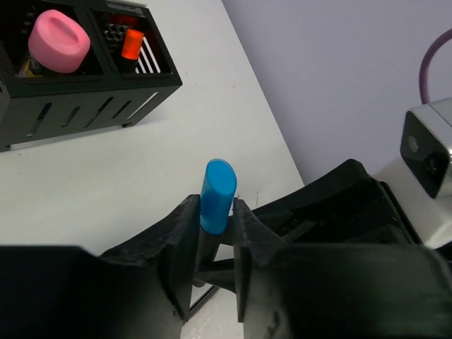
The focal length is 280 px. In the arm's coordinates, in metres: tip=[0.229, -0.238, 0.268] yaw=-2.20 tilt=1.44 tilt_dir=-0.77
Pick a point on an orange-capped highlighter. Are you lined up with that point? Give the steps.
Orange-capped highlighter: at (131, 44)
Going straight down, the gripper lands at: (214, 203)
Gap right in the picture ≈ -0.021 m
Gap up in the picture ≈ 0.242 m
Picture right, in the arm's axes = (cos(yaw), sin(yaw)) = (cos(-2.20), sin(-2.20)) = (-0.589, -0.808)
Picture up, in the arm's axes = (-sin(yaw), cos(yaw)) = (0.808, -0.589)
Move = gap right · picture right + gap up · picture up = -0.021 · (-0.589, -0.808) + 0.242 · (0.808, -0.589) = (0.208, -0.126) m
Goal = tip + move = (0.229, -0.238) + (0.208, -0.126) = (0.437, -0.364) m
Distance to move = √(0.208² + (-0.126)²) = 0.243 m
Lined up (within 0.02 m)? 0.243 ≥ 0.02, so no
